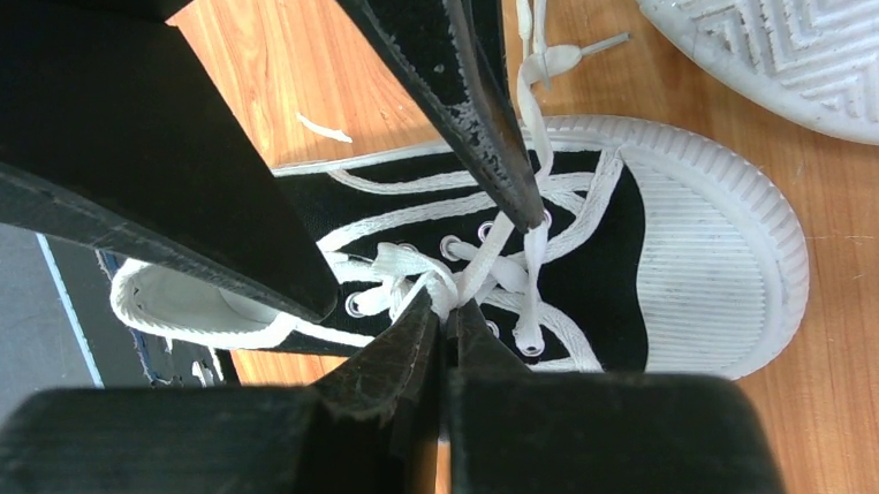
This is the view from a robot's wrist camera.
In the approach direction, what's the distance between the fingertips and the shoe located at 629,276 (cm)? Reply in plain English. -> 0.9 cm forward.
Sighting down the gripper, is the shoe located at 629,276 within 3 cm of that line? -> No
